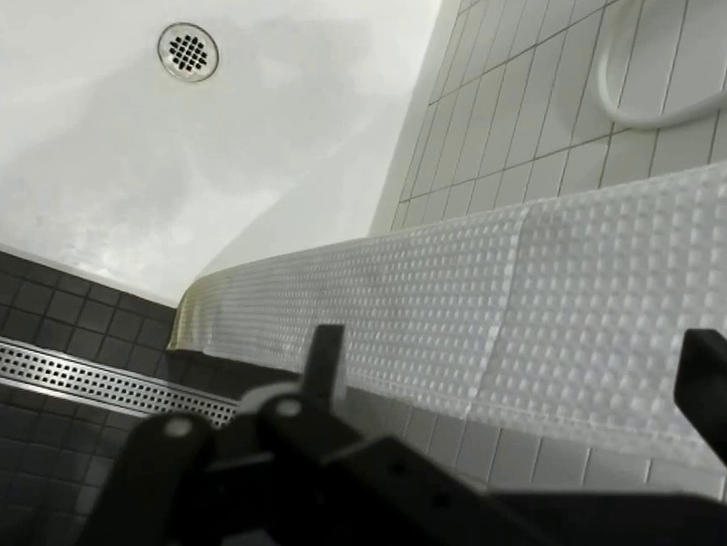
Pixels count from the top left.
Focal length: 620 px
Depth to pixel column 510, row 240, please. Tell me briefly.
Somewhere near 360 mm.
In this picture, how far from the camera is pixel column 604, row 341? Tell me briefly.
About 272 mm.
2000 mm — is pixel column 103, row 73 closer than that to the camera?
Yes.
I want to know how far pixel column 128, row 333 is from the camera. Tell me briefly.
About 1177 mm from the camera.
Tell me the distance between the camera and pixel column 132, row 89. Tell me briefly.
The depth is 1232 mm.
Depth of pixel column 66, row 133 from the viewer? Tell me briefly.
Estimated at 1173 mm.
Estimate the distance from the camera to pixel column 30, row 47. Tell me briefly.
Close to 1166 mm.
